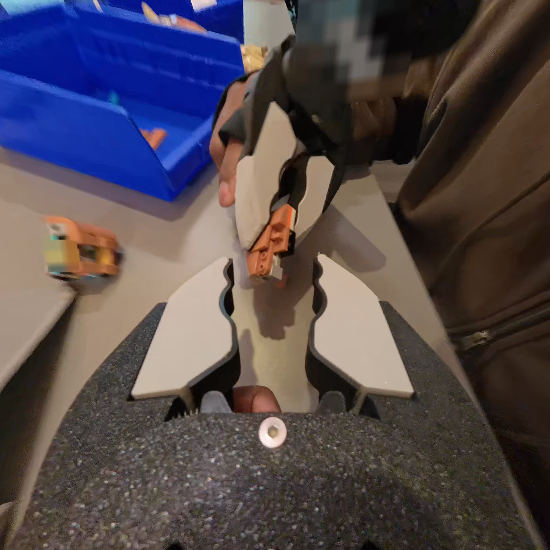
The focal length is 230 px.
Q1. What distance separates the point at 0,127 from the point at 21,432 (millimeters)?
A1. The distance is about 333 mm.

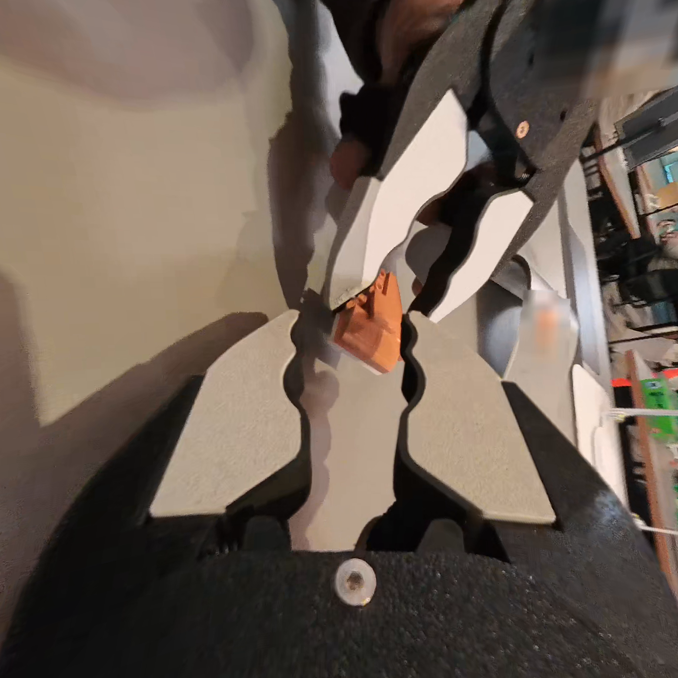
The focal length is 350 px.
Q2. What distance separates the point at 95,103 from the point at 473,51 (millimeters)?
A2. The distance is about 142 mm.

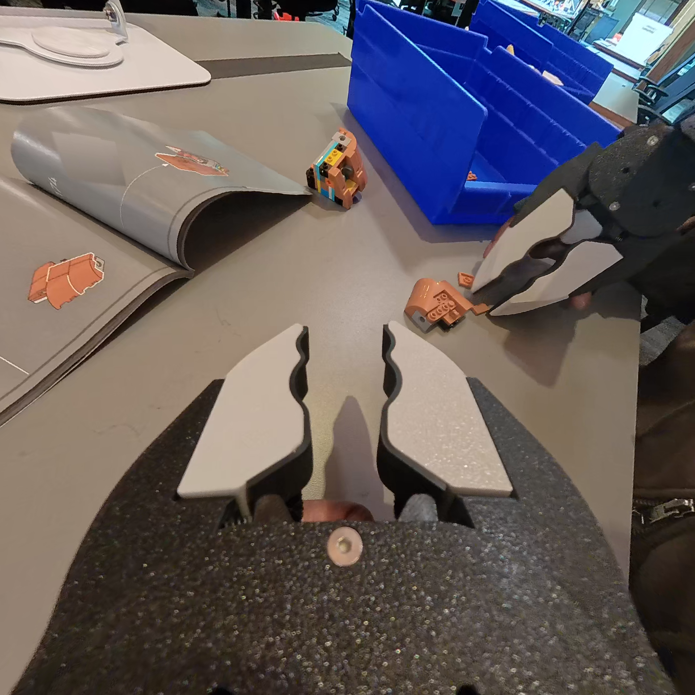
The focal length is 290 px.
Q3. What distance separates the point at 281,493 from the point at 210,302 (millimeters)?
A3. The distance is about 155 mm.

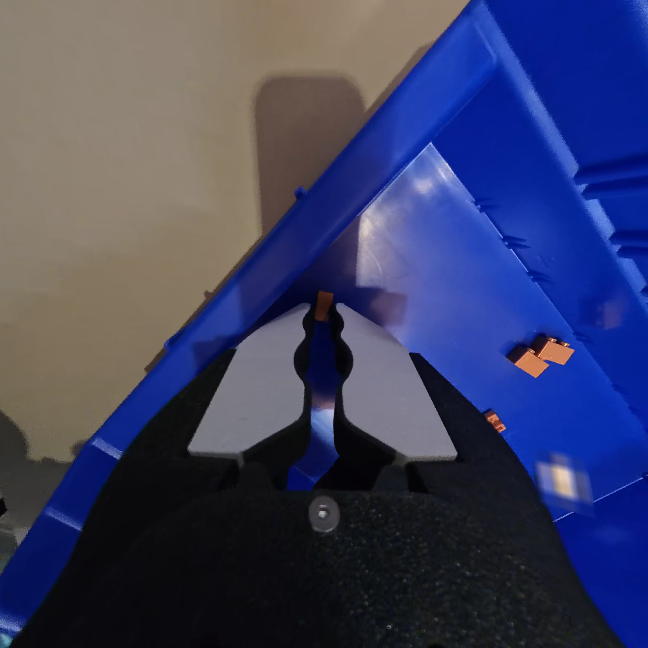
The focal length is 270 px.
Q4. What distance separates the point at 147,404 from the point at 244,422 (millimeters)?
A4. The distance is about 68 mm.

